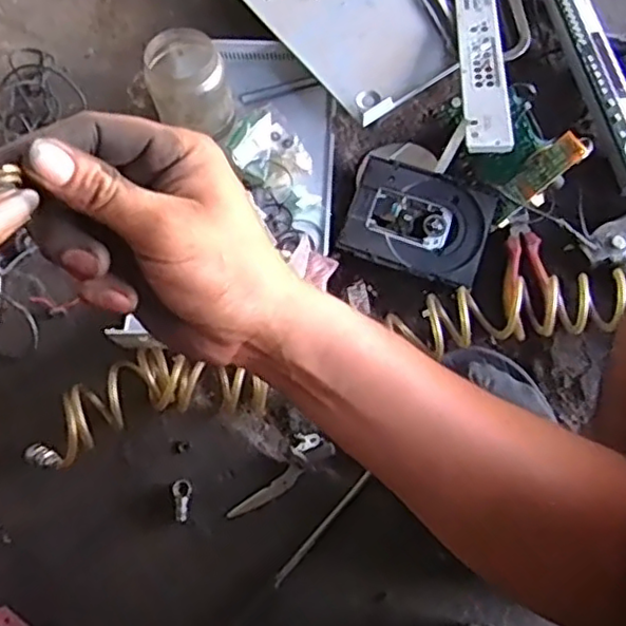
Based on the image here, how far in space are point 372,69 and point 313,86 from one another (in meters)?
0.087

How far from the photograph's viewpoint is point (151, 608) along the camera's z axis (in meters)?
0.794

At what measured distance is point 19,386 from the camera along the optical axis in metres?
0.836

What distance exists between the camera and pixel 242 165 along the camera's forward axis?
85.0 centimetres

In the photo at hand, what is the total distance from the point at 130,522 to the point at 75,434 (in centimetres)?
12.2

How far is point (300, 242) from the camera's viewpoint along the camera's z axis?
81.9cm

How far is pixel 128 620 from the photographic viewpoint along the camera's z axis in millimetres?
796

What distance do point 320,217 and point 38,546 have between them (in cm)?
49.4

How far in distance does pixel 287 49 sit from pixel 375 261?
12.81 inches

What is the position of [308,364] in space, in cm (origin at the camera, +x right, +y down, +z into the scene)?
(-0.1, 2.3, 33.8)

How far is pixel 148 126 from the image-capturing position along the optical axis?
0.998 ft

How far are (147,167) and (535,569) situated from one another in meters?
0.290

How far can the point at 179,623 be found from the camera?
782 mm

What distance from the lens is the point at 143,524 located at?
32.02 inches

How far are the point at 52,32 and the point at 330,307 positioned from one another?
0.883 meters

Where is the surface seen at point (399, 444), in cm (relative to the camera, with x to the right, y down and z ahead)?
(4.6, 6.6, 36.1)

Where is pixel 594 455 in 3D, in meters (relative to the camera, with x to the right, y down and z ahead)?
(0.157, 0.077, 0.381)

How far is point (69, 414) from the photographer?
2.544ft
